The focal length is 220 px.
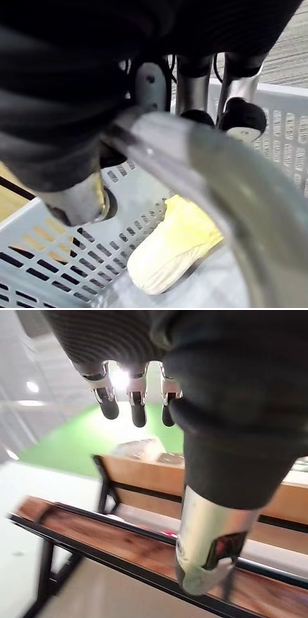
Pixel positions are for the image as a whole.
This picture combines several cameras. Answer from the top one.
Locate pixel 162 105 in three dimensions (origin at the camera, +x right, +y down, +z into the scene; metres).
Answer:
(0.003, -0.019, 0.089)

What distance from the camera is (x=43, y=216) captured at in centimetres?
25.2

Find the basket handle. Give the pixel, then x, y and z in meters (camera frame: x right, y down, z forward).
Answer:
[241,198], at (0.025, 0.013, 0.064)

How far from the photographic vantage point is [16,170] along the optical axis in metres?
0.076

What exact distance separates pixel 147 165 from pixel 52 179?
3.2 centimetres

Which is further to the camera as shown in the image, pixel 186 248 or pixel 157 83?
pixel 186 248

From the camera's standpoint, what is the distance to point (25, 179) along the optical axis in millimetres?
78

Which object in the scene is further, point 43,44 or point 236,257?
point 236,257

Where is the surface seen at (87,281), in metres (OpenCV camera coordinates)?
(-0.092, 0.178, 0.307)

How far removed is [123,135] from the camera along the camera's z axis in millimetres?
77

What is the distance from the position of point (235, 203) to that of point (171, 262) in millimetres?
258

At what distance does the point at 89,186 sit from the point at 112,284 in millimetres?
301

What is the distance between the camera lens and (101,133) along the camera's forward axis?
0.235ft

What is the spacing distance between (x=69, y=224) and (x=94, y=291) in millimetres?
276

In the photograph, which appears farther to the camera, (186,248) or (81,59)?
(186,248)

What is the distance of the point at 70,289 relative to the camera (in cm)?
29.7

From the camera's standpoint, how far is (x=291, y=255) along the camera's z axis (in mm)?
64

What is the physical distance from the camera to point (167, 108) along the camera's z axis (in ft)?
0.298
